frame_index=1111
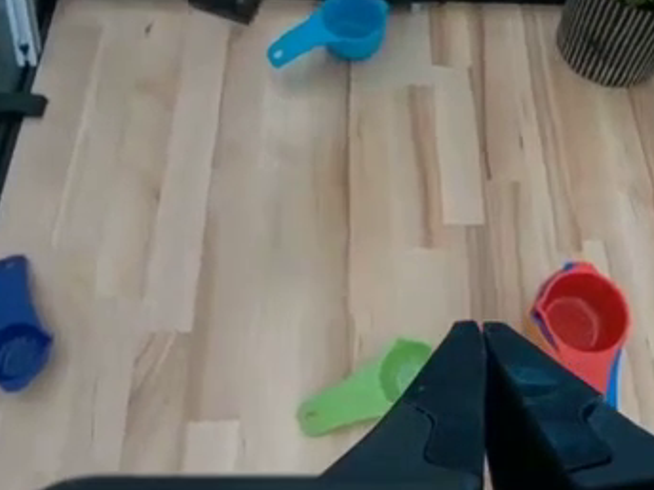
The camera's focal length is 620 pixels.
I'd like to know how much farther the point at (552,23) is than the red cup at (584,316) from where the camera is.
20.3 cm
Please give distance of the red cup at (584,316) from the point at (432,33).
38.8 cm
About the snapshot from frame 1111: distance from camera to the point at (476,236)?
59.9 cm
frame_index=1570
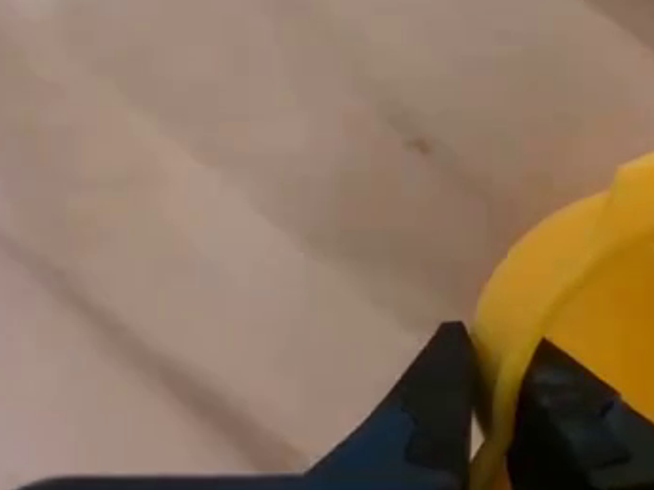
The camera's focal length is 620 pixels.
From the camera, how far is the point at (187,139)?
14.7 cm
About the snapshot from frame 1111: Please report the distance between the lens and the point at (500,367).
8.2 cm
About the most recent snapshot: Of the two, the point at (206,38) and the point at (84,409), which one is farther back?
the point at (84,409)
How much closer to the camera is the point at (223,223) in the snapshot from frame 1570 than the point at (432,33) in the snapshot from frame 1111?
57.1 cm
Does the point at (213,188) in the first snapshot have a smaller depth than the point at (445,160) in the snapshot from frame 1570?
no
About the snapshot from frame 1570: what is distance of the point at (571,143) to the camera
12.3 cm
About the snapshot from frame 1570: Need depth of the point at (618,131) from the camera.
12.0 cm
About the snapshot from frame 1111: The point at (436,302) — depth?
57.1 cm
